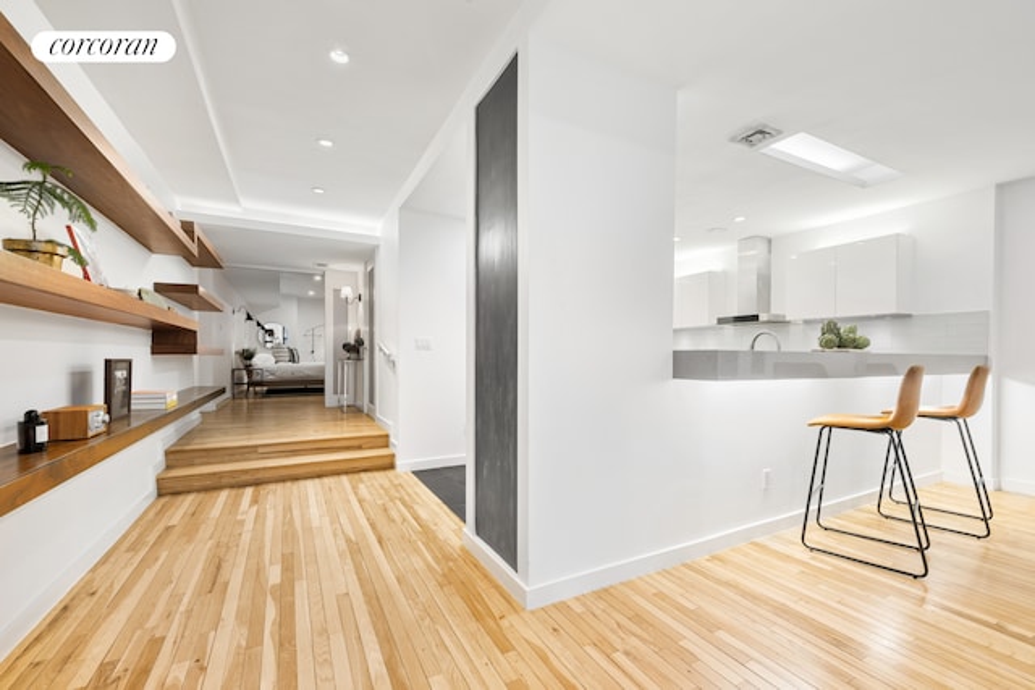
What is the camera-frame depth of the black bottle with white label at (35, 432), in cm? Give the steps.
Edge pixels: (33, 409), (33, 453)
Real size across the view ≈ 16.7 cm
Size in the image = 453 - 409 = 44 px
Focal length ≈ 450 px
Depth = focal length · real size / size in the image = 450 · 16.7 / 44 = 170.8 cm
